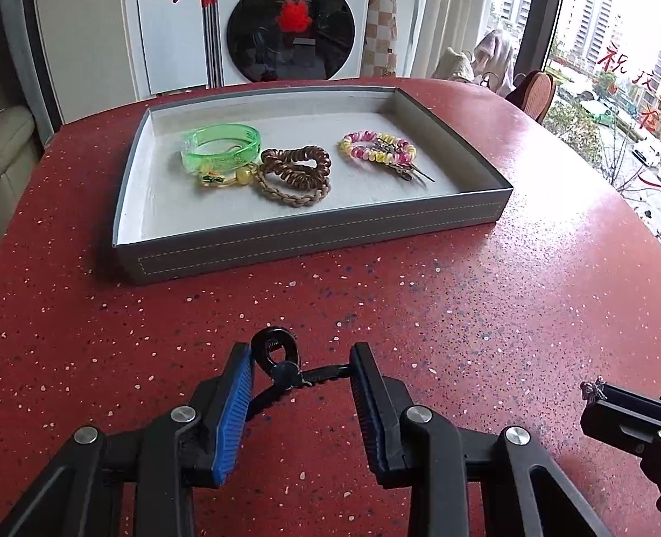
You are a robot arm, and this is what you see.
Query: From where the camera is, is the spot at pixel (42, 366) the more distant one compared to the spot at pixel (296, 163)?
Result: no
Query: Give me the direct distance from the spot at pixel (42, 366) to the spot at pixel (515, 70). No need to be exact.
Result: 1479mm
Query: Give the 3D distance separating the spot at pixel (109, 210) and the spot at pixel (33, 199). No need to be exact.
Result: 121mm
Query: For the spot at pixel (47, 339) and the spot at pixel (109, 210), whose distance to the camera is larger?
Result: the spot at pixel (109, 210)
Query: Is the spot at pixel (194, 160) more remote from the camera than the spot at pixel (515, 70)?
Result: no
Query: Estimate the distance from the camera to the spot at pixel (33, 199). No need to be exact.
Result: 233mm
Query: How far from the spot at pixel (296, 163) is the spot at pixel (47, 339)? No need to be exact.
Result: 243mm
